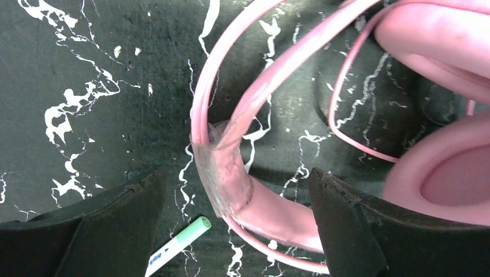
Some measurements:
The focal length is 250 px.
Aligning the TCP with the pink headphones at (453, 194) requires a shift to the right.
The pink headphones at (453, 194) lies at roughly 14 cm from the camera.
